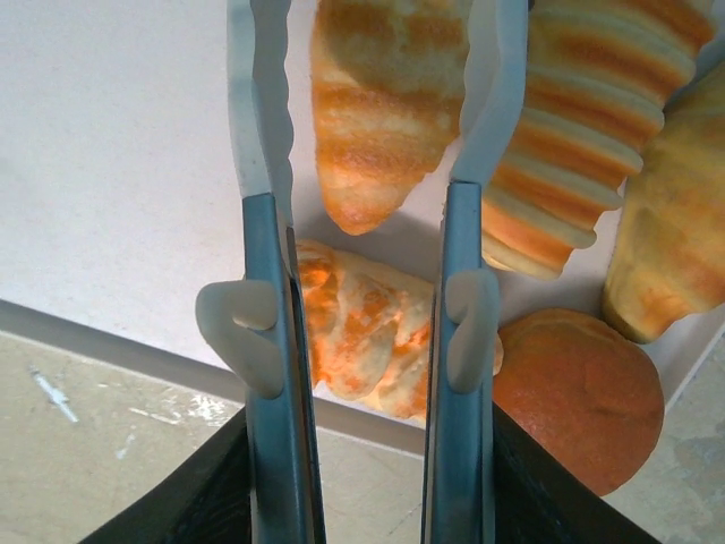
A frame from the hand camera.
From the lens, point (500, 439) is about 0.073 metres away.
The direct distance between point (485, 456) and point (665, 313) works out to 0.168 metres.
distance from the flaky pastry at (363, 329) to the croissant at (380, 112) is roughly 0.078 metres
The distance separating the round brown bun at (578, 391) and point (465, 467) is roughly 0.141 metres.
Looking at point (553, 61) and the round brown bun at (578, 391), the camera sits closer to point (553, 61).
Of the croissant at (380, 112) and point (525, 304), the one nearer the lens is the croissant at (380, 112).
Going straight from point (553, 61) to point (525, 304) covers 0.112 metres.
